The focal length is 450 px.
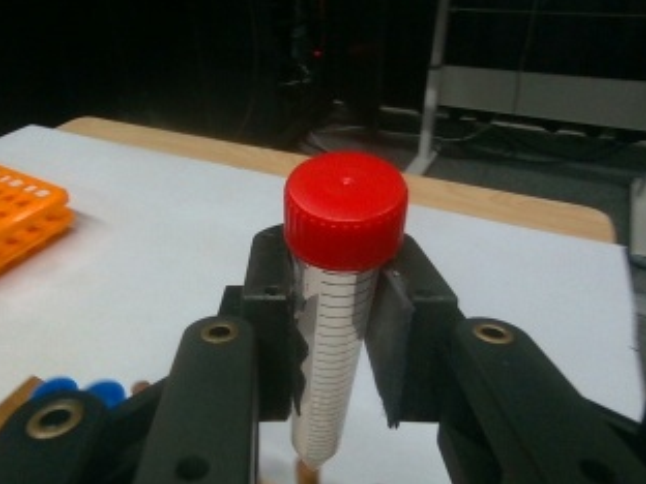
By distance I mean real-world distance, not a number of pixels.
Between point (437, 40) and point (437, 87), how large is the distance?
0.548 feet

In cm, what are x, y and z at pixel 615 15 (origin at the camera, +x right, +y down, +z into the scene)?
(96.3, -75.1, 156.3)

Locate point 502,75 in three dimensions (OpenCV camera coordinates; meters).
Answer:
(0.611, -0.574, 1.596)

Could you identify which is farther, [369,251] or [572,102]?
[572,102]

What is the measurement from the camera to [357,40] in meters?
1.813

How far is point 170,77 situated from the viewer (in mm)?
1632

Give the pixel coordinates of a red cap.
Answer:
(344, 212)

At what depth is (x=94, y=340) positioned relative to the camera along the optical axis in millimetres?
326

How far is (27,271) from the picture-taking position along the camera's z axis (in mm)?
389

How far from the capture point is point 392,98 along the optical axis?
223.3cm

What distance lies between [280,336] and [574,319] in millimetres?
332

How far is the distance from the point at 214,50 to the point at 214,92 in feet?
0.493

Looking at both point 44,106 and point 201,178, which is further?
point 44,106

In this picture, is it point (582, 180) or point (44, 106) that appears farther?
point (582, 180)

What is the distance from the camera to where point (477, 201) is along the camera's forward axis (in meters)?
0.511

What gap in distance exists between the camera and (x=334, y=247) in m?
0.076

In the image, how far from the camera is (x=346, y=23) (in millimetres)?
1892

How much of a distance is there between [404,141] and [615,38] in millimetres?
814
